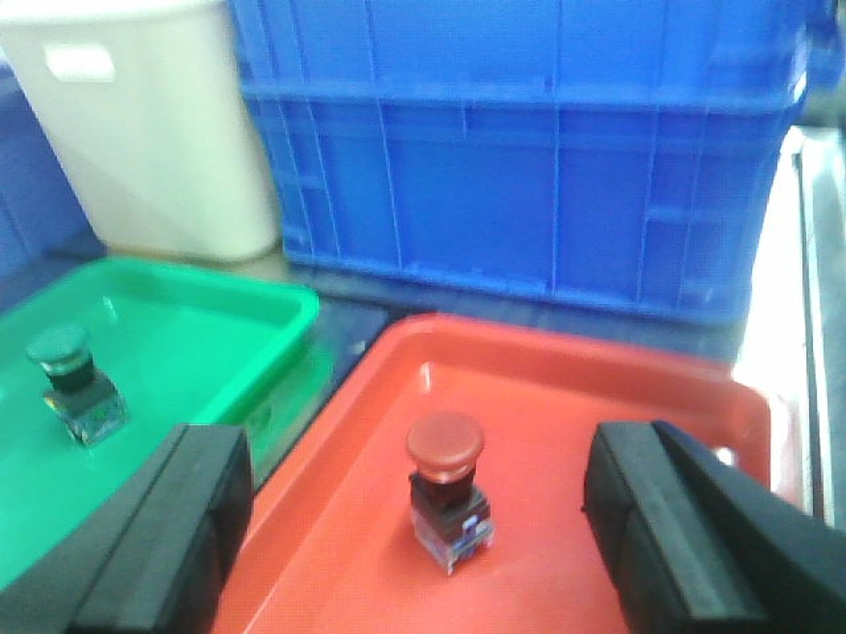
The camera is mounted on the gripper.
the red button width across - 1.4 inches
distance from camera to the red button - 12.4 inches
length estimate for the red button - 3.1 inches
